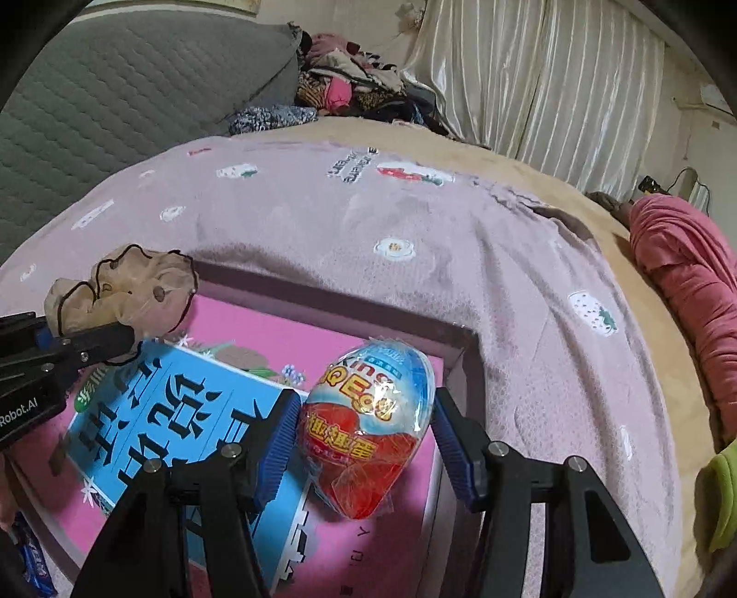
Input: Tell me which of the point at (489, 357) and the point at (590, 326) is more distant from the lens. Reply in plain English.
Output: That's the point at (590, 326).
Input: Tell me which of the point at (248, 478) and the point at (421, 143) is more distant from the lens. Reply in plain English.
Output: That's the point at (421, 143).
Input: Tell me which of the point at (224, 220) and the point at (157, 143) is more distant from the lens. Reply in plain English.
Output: That's the point at (157, 143).
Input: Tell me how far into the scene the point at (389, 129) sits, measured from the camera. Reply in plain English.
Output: It's roughly 36.4 inches from the lens.
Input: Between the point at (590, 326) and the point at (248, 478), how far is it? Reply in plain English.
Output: About 11.9 inches apart.
